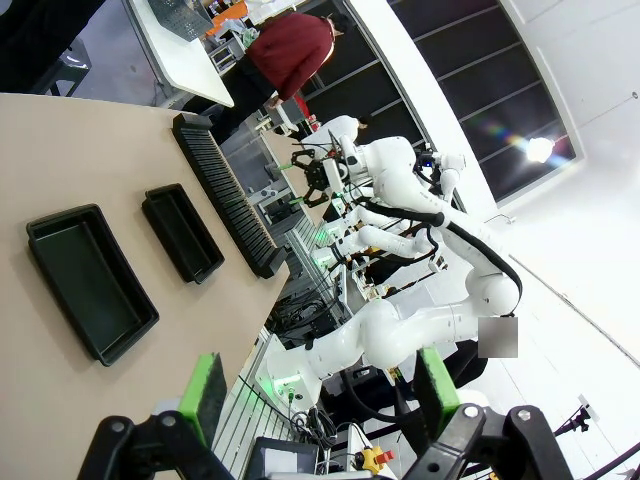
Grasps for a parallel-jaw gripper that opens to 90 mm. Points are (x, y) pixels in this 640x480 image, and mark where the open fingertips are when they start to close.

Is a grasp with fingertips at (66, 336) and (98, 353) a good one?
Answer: No

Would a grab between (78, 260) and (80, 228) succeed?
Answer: No

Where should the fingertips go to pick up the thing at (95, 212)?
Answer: [[42, 305], [69, 291]]

